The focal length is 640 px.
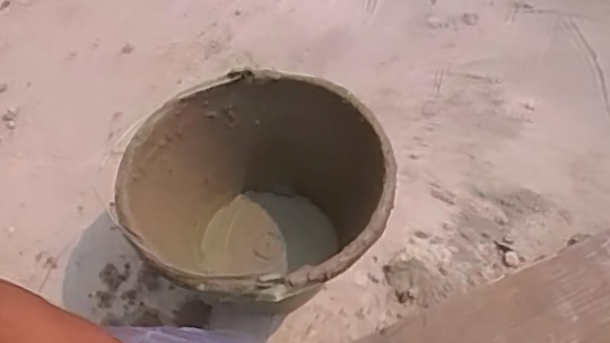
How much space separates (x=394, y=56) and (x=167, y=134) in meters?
0.39

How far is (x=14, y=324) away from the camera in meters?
0.32

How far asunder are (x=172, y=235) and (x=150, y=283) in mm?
63

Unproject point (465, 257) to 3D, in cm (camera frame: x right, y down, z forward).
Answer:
(18.3, 9.8, 72.4)

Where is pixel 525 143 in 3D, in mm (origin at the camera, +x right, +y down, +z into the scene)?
(283, -35, 815)

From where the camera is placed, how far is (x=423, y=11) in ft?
3.11

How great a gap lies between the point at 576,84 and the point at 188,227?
1.777 feet

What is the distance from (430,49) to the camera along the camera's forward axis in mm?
902

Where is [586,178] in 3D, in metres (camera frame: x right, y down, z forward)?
(0.345, 0.009, 0.780)

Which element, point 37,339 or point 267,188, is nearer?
point 37,339

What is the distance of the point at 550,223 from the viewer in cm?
74.5

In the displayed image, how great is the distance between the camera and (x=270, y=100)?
67.2cm

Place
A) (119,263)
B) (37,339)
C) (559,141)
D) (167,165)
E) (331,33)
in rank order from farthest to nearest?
(331,33), (559,141), (119,263), (167,165), (37,339)

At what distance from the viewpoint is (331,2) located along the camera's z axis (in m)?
0.98

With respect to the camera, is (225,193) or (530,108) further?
(530,108)

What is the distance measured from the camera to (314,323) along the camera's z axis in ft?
2.27

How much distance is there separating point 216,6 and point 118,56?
0.553 ft

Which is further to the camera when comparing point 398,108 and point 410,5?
point 410,5

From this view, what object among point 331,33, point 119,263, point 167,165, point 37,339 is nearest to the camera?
point 37,339

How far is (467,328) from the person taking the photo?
1.980ft

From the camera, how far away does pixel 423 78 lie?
87.0 centimetres

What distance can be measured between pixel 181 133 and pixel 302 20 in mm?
367

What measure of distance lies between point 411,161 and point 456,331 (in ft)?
0.86
